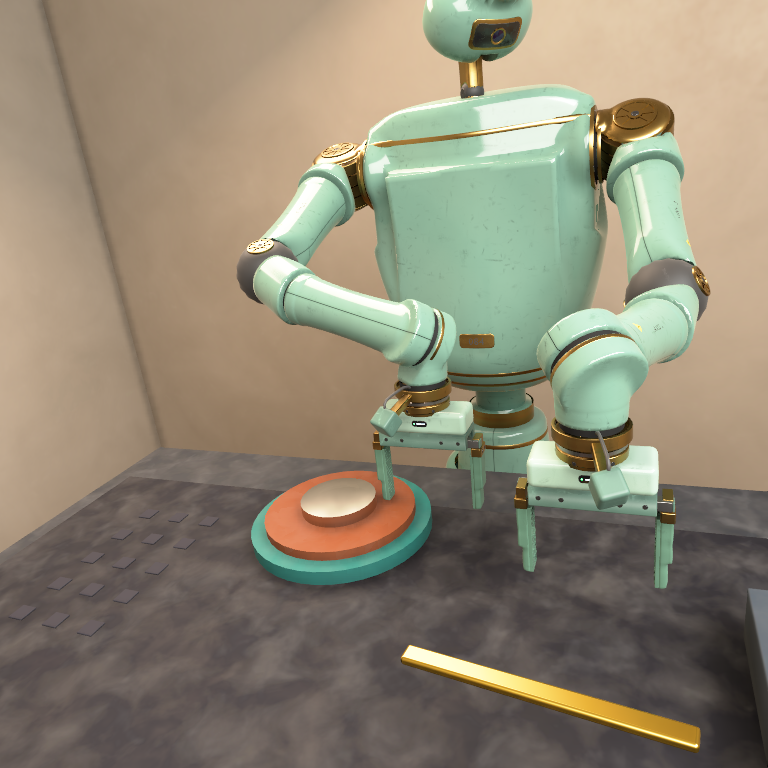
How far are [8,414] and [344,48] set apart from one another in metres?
1.617

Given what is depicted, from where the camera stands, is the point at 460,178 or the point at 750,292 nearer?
the point at 460,178

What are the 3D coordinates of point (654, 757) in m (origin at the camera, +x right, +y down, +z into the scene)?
(0.208, 0.288, 0.483)

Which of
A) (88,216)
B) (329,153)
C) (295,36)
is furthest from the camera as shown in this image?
(88,216)

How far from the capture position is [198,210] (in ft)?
7.475

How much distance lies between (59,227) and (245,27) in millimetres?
981

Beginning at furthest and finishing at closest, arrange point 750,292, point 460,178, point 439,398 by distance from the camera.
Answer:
point 750,292, point 460,178, point 439,398

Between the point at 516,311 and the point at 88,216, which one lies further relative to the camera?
the point at 88,216

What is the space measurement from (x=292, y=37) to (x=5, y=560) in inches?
66.88

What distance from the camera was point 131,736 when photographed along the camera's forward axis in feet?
1.841

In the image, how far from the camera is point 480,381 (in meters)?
1.089

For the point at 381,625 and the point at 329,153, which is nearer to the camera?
the point at 381,625

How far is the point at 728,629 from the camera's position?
1.946 feet

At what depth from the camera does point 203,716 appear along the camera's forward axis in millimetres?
572

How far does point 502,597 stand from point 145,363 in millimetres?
2297

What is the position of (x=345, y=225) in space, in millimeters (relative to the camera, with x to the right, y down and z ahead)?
(-128, -529, 2090)

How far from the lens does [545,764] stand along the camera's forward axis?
1.602 ft

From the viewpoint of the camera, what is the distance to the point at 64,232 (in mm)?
2307

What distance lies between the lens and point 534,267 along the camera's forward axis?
99.5cm

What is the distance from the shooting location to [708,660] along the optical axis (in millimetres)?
562

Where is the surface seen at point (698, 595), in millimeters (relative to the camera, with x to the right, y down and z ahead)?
(321, 216, 640)

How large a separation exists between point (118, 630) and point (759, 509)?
2.561ft

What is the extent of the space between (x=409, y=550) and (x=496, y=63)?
4.938 ft
